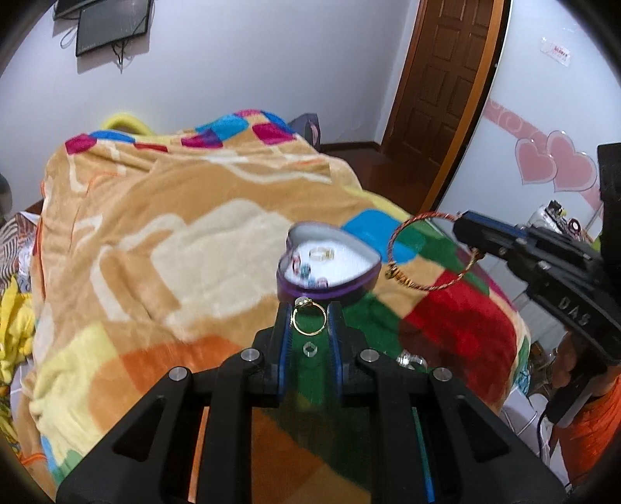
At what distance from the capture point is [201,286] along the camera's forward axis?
21.5 cm

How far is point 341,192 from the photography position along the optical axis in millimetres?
367

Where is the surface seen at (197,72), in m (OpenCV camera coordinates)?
(-0.603, -0.946, 0.900)

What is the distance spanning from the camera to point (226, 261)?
24.3 cm

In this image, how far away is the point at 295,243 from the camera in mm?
242

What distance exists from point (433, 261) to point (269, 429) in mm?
262

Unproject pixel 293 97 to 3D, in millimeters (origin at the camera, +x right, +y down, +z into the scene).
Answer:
(-117, -1001, 1343)

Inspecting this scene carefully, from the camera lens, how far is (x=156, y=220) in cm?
25.1

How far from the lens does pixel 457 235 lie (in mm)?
136

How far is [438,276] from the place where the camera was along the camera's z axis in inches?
9.91

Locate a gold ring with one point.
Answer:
[308, 319]

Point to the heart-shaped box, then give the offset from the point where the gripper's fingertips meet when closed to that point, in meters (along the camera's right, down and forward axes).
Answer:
(330, 289), offset (0.016, -0.003, 0.061)

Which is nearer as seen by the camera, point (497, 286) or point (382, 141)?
point (497, 286)

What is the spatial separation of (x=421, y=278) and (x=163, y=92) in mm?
1392

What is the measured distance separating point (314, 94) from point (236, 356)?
1.735 metres

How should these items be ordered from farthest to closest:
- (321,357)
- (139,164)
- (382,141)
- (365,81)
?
(382,141)
(365,81)
(139,164)
(321,357)

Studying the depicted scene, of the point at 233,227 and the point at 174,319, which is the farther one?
the point at 233,227

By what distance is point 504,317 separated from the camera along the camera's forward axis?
228mm

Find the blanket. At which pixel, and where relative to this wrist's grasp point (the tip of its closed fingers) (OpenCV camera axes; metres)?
[186, 248], offset (-0.141, -0.036, 0.113)

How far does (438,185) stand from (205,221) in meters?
1.166
